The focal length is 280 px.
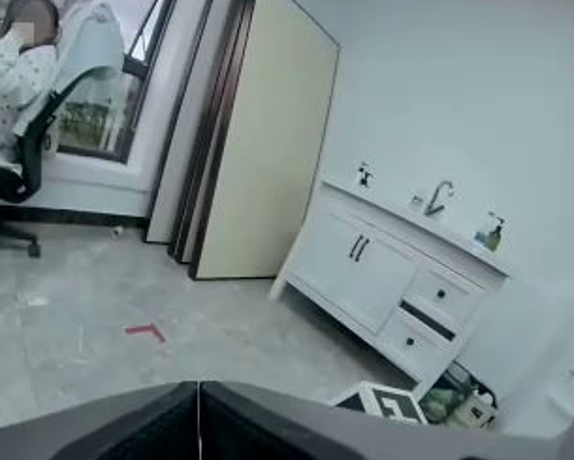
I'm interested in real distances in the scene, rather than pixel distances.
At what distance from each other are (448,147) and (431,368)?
1.254 m

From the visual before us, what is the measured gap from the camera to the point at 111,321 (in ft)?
2.966

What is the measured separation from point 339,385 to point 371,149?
149.8 cm

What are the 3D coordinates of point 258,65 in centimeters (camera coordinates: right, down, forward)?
(-11.9, -96.0, 155.4)

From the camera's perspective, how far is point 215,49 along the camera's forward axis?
1.573 m

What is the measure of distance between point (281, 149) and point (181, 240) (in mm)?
865

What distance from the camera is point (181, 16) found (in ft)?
4.930

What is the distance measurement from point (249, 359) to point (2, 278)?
1.097m

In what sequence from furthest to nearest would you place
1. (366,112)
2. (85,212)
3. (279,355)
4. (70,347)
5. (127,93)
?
(366,112), (127,93), (85,212), (279,355), (70,347)

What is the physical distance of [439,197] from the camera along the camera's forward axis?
5.789ft

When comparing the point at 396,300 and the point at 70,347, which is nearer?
the point at 70,347

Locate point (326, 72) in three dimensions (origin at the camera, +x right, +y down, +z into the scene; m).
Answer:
(0.342, -1.167, 2.071)

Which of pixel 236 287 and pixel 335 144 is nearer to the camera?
pixel 236 287

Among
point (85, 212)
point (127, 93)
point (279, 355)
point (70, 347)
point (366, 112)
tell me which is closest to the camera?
point (70, 347)

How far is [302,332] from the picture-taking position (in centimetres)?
155.4

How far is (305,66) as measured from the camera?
1.875m

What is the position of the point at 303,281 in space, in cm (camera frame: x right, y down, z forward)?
(10.3, 29.7, 166.9)

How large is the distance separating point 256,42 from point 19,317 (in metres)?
1.803

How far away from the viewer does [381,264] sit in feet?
4.802

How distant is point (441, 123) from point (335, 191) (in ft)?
2.843

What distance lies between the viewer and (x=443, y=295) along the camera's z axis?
130.4 centimetres

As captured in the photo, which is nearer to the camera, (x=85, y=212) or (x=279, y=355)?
(x=279, y=355)

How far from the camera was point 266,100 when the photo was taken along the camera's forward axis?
1.658 meters
